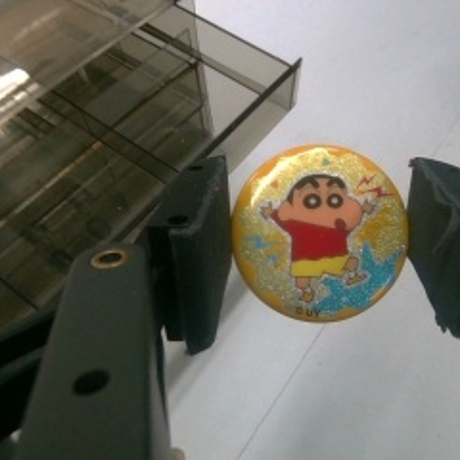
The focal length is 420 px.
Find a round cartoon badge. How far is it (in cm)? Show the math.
Location: (321, 215)
Edge pixels: (232, 233), (407, 233)
Size in pixels = 407 - 232 = 175 px
Real size ≈ 3.9 cm
Depth = focal length * real size / size in pixels = 420 * 3.9 / 175 = 9.4 cm
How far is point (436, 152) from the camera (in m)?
0.299
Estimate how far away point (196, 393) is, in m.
0.208
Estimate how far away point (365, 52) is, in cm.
35.2
